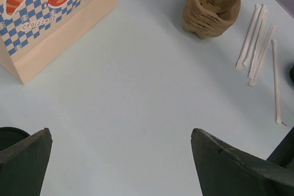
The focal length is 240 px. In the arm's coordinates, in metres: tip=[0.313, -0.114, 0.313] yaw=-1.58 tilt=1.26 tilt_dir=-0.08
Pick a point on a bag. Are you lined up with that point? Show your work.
Bag: pixel (35, 6)
Spot straight below the gripper: (87, 177)
Gap right in the image ≈ -0.093 m
Gap up in the image ≈ 0.210 m
Image right, in the arm's axes = (cos(yaw), sin(yaw)) = (cos(-1.58), sin(-1.58)) = (-0.009, -1.000)
Image up, in the arm's axes = (-sin(yaw), cos(yaw)) = (1.000, -0.009)
Move = gap right × image right + gap up × image up = -0.093 × (-0.009, -1.000) + 0.210 × (1.000, -0.009) = (0.211, 0.091) m
Target = tip + move = (0.313, -0.114) + (0.211, 0.091) = (0.524, -0.023) m
Distance to move = √(0.211² + 0.091²) = 0.230 m
Lined up (within 0.02 m)? 0.230 ≥ 0.02, so no
